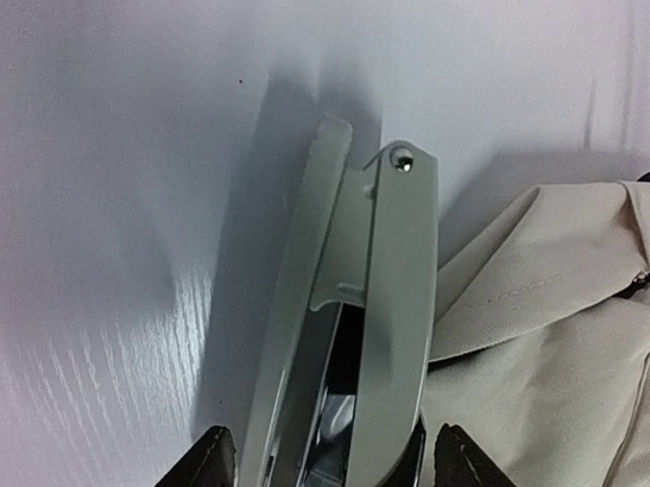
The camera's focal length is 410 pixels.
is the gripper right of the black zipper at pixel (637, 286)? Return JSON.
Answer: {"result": false}
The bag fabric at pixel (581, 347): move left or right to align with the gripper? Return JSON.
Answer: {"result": "left"}
